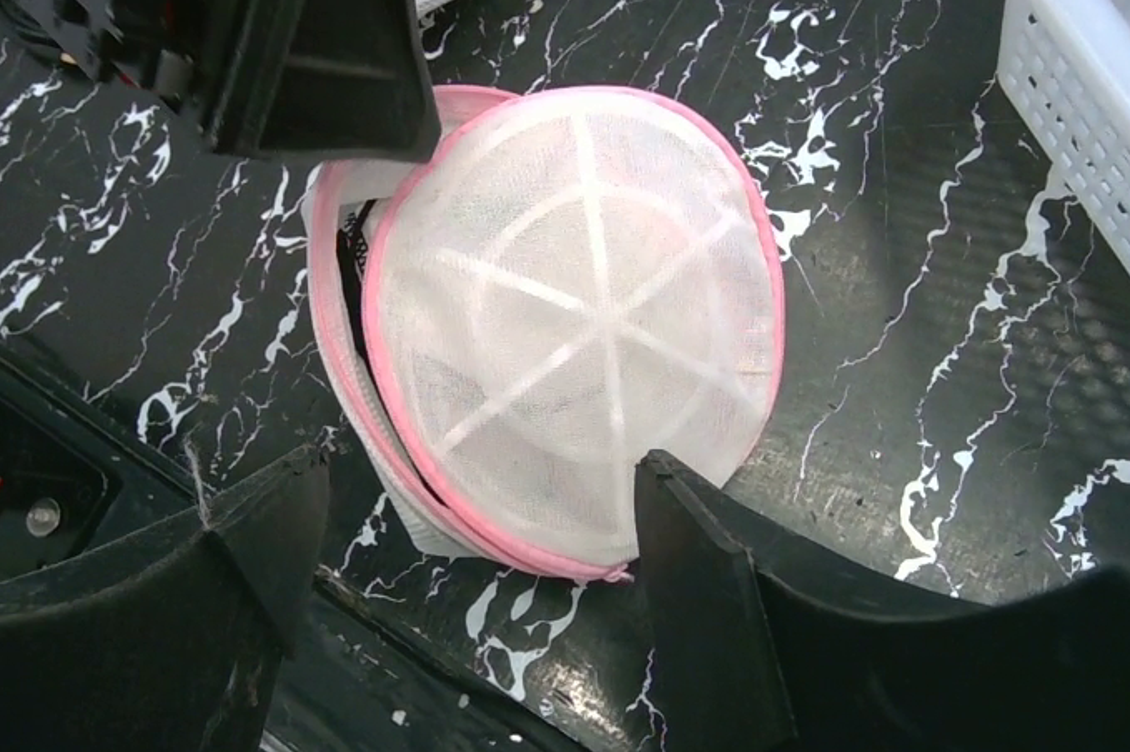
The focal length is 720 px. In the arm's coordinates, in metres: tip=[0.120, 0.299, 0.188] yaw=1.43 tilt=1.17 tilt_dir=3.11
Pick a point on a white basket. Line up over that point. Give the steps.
White basket: at (1112, 94)
Spot straight below the gripper: (560, 512)
Offset right in the image ≈ 0.171 m
Offset up in the image ≈ 0.112 m
Image right, in the arm's axes = (cos(yaw), sin(yaw)) = (cos(1.43), sin(1.43)) = (0.140, 0.990)
Image up, in the arm's axes = (-sin(yaw), cos(yaw)) = (-0.990, 0.140)
Move = offset right × image right + offset up × image up = 0.171 × (0.140, 0.990) + 0.112 × (-0.990, 0.140) = (-0.087, 0.185) m
New position = tip + move = (0.120, 0.299) + (-0.087, 0.185) = (0.033, 0.484) m
Distance to move = √((-0.087)² + 0.185²) = 0.204 m
Lined up already (within 0.02 m)? 0.204 ≥ 0.02, so no
